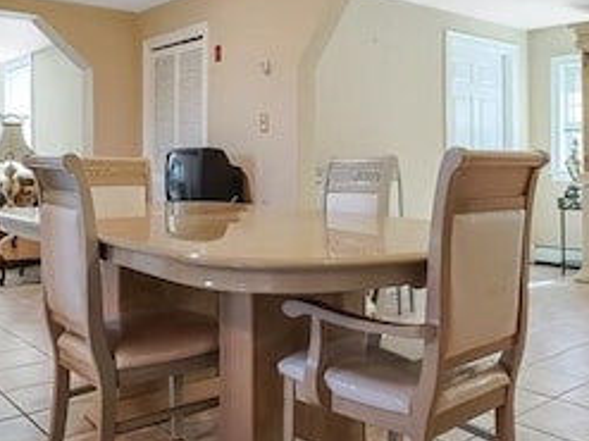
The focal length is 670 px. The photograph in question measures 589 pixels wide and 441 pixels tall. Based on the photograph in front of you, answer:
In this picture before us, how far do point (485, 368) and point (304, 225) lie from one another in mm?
836

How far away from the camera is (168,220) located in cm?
262

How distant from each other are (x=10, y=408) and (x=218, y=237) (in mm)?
1524

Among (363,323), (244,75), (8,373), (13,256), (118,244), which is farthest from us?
(13,256)

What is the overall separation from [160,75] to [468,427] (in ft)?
16.3

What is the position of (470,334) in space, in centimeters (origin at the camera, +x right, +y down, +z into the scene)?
(42, 26, 156)

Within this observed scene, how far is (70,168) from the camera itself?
1.89 m

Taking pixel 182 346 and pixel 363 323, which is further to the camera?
pixel 182 346

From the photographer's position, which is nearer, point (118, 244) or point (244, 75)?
point (118, 244)

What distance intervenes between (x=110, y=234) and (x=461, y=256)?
42.6 inches

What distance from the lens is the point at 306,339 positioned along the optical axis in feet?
6.71

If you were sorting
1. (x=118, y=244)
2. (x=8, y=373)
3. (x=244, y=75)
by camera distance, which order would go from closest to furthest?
(x=118, y=244) < (x=8, y=373) < (x=244, y=75)

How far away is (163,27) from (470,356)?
507 centimetres

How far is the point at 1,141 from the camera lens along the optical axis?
7.25 metres

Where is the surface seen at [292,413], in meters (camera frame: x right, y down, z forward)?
(0.00, 0.50, 1.81)

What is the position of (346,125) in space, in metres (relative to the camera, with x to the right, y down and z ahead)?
(0.45, -0.81, 5.54)

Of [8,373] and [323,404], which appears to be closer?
[323,404]

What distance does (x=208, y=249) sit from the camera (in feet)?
5.54

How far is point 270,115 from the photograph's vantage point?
4.79 m

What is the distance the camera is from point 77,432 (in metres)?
2.68

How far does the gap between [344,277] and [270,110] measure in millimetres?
3432

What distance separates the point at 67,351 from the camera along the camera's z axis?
2.10 metres

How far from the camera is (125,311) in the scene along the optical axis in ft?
8.06
